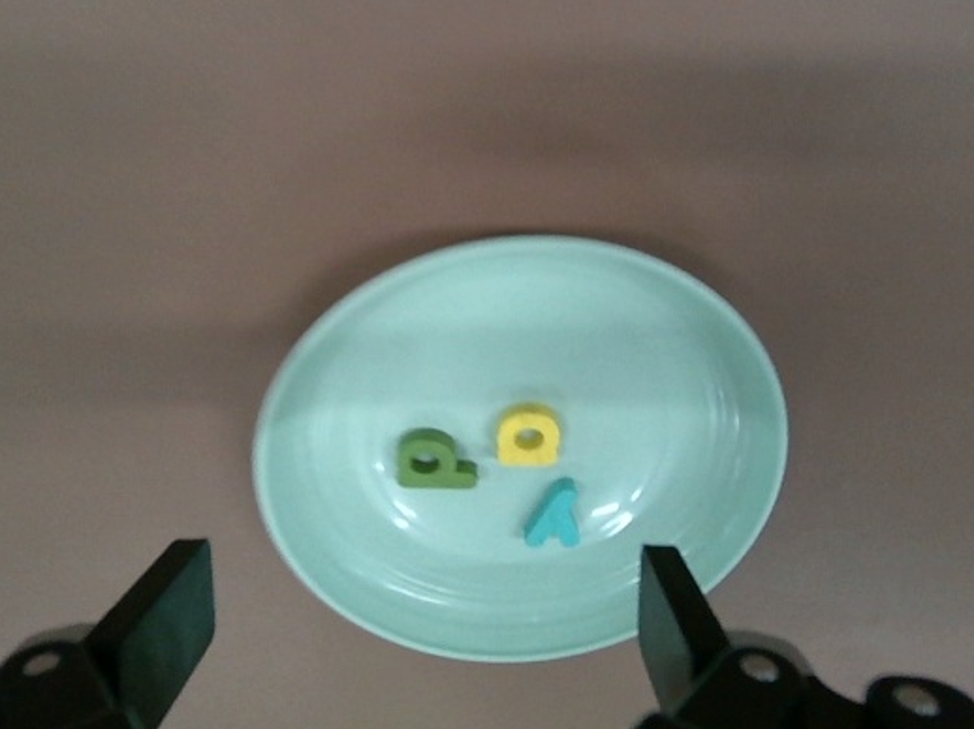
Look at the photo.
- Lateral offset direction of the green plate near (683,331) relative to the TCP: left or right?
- Right, judging by the image.
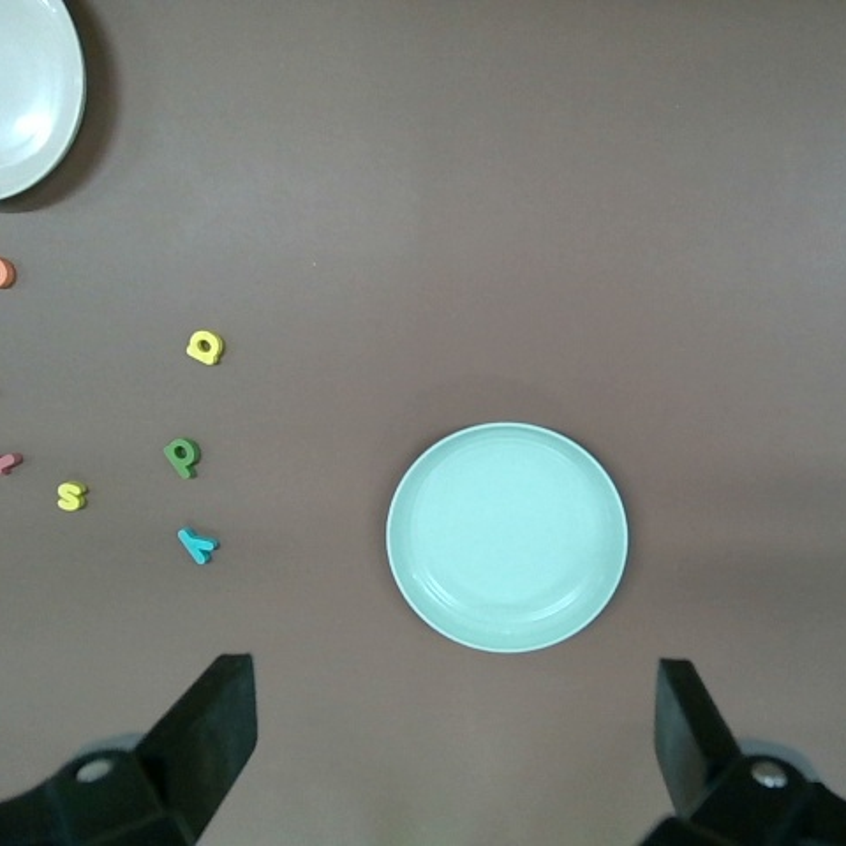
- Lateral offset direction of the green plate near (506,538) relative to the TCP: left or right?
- Right, judging by the image.
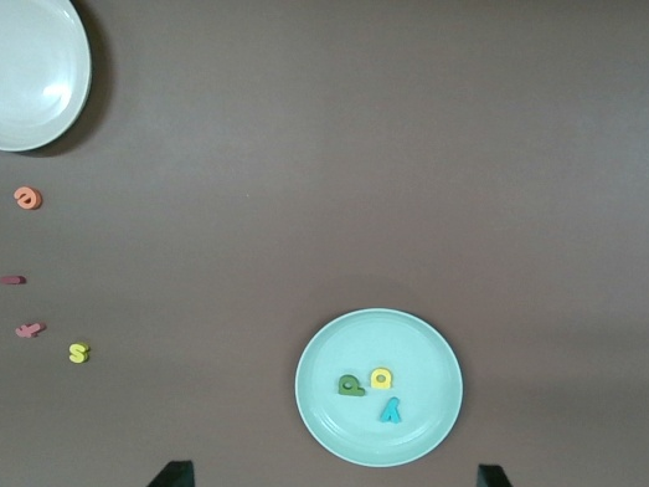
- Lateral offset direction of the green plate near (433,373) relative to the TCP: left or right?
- Right, judging by the image.
